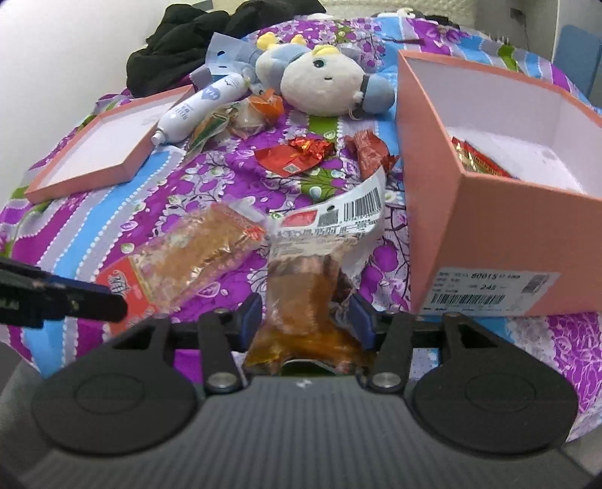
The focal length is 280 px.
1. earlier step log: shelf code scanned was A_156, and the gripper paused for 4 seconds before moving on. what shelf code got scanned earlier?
A_156
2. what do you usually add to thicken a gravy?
flour or cornstarch
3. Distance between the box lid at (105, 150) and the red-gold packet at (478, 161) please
64.4 cm
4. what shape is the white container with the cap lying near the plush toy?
it's a long cylinder that narrows toward the cap.
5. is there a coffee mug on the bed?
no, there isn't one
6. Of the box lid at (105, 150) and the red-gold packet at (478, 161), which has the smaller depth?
The red-gold packet
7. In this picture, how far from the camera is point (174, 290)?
21.4 cm
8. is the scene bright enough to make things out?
yes, it's brightly and evenly lit.
